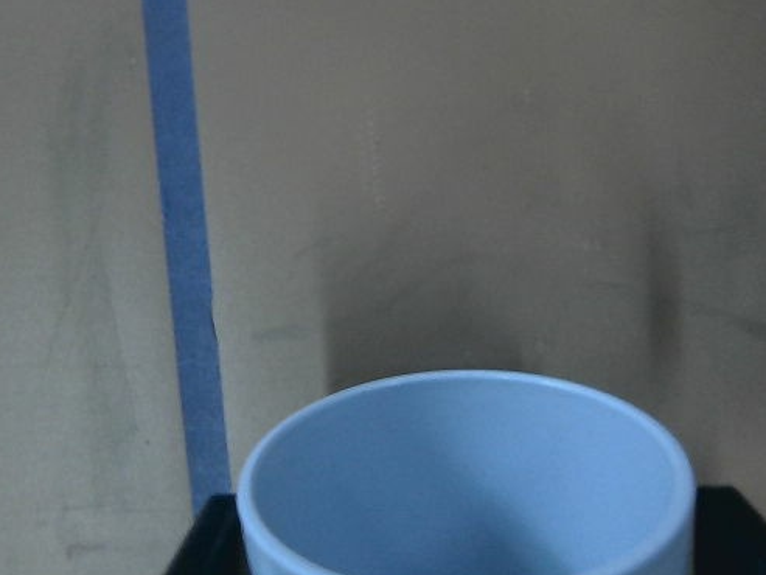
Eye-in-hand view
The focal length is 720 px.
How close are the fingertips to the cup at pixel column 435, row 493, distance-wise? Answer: Around 0.8 cm, I'd say.
